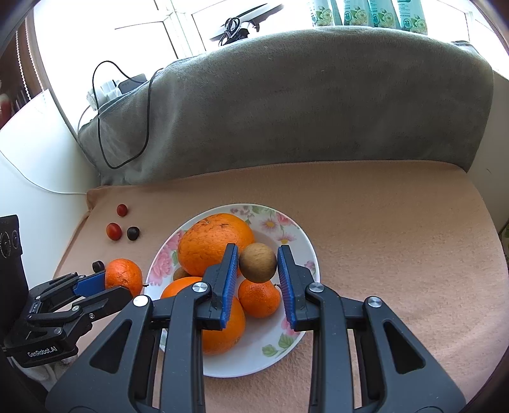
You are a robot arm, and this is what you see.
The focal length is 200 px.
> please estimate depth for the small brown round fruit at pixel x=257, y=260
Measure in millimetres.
112 mm
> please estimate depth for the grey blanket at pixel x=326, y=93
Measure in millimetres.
183 mm
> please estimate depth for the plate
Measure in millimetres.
125 mm
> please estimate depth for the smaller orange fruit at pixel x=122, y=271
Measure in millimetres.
123 mm
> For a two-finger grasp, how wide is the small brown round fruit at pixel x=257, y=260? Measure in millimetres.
24 mm
